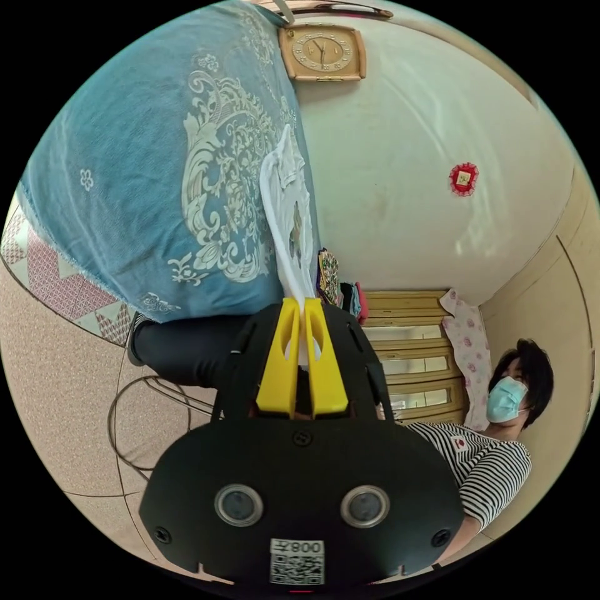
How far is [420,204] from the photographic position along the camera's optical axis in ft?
3.85

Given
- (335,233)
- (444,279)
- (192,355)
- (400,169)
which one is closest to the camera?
(192,355)

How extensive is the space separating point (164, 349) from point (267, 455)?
1.431 feet

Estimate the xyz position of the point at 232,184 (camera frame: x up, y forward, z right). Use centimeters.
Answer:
(20.0, 23.8, -11.4)

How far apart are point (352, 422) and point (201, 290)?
290mm

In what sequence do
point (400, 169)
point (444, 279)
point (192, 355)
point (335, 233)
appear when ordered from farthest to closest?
point (444, 279) → point (335, 233) → point (400, 169) → point (192, 355)

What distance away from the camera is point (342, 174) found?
1087mm

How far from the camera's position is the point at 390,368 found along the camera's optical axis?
6.584ft

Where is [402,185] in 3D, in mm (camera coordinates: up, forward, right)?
(951, 1071, 808)

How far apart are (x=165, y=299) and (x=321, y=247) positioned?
1708 millimetres

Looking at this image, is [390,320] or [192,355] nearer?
[192,355]

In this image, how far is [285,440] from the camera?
4.6 cm

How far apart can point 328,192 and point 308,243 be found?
2.012 ft

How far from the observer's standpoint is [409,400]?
1.78 metres

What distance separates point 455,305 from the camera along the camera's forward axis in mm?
2014

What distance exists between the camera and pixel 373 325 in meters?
2.23

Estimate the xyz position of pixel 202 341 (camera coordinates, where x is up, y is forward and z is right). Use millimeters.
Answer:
(-77, 340, -213)

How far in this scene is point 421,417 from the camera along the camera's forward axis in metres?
1.64

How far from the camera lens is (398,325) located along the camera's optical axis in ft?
7.09

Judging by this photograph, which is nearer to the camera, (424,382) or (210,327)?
(210,327)

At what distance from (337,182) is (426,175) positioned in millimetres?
728

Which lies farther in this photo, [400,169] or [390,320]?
[390,320]

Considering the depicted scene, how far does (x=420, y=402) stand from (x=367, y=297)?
162.6 centimetres
